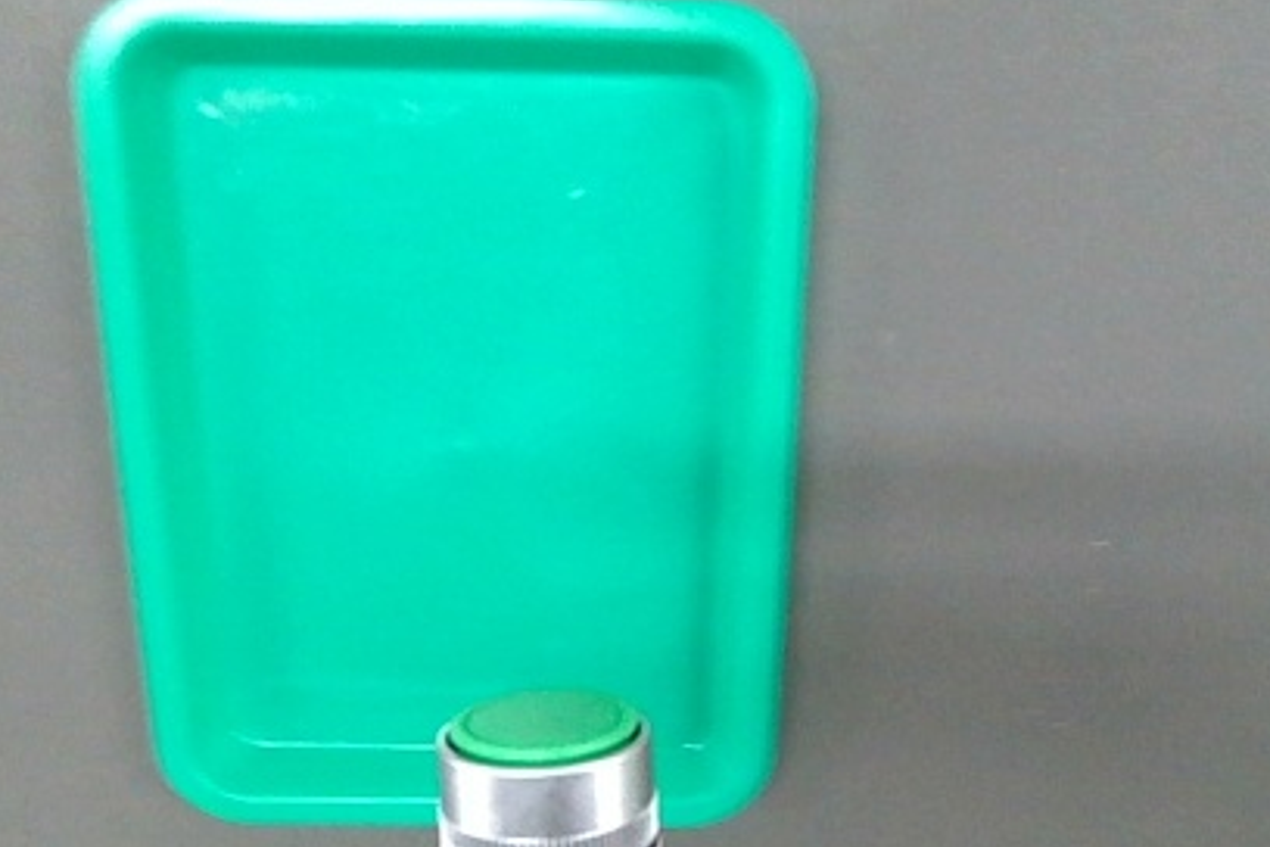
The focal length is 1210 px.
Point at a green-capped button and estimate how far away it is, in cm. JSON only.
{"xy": [536, 730], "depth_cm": 15.0}
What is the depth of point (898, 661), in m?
0.536
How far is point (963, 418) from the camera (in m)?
0.501
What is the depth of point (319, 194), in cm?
46.3
